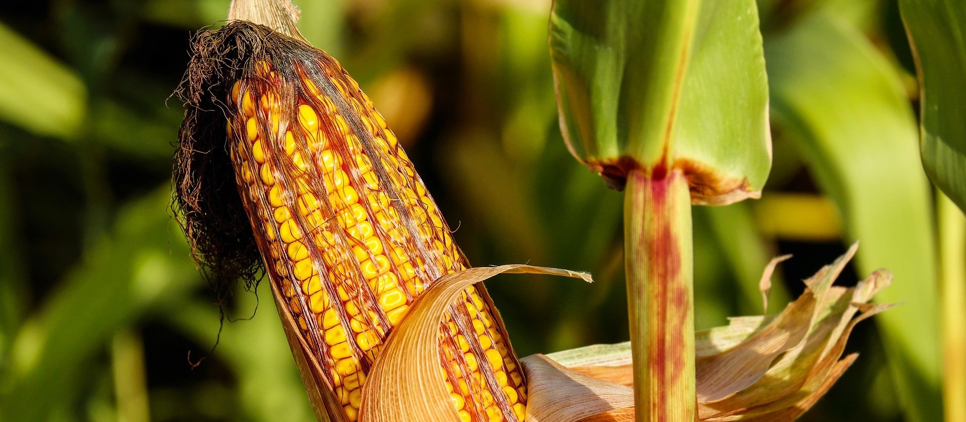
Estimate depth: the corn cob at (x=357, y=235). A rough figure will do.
31 cm.
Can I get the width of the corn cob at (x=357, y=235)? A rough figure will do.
About 6 cm across.
